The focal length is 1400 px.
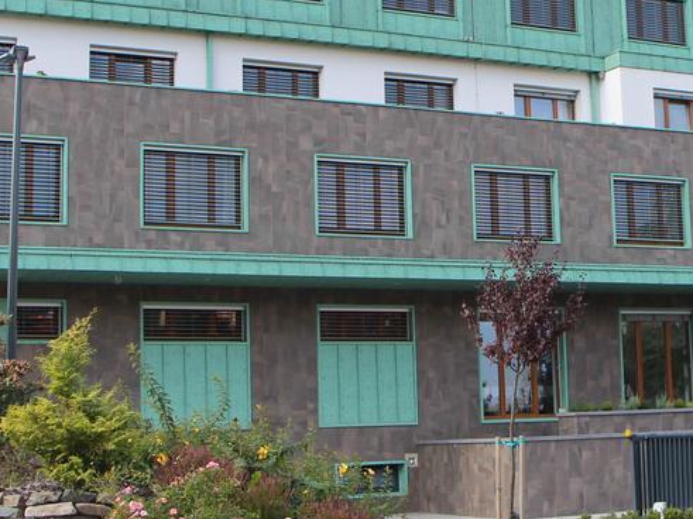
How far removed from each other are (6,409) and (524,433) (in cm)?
1392

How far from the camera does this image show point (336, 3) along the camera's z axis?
96.3 ft

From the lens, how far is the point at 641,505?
1965cm

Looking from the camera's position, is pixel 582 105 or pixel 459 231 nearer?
pixel 459 231

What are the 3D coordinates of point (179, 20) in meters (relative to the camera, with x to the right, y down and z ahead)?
(-3.25, -4.70, 27.70)

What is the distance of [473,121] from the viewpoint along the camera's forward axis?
26938 mm

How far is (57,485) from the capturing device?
10.6 m

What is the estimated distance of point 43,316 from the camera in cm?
2344

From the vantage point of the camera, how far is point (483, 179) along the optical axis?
2688 centimetres

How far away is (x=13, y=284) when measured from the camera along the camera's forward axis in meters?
20.2

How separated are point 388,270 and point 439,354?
2579 millimetres

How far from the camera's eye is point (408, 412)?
1013 inches

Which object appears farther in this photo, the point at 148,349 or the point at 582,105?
the point at 582,105

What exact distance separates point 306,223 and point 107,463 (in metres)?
14.6

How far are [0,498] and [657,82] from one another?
2423 centimetres

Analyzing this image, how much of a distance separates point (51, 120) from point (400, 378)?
767 centimetres

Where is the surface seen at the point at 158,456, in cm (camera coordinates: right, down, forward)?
(-139, 146, 1071)

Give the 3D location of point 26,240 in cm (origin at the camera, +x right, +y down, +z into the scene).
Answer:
(-518, -32, 2329)

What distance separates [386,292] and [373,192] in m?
1.89

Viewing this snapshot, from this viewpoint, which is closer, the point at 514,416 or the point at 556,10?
the point at 514,416

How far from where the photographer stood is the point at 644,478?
66.4 ft
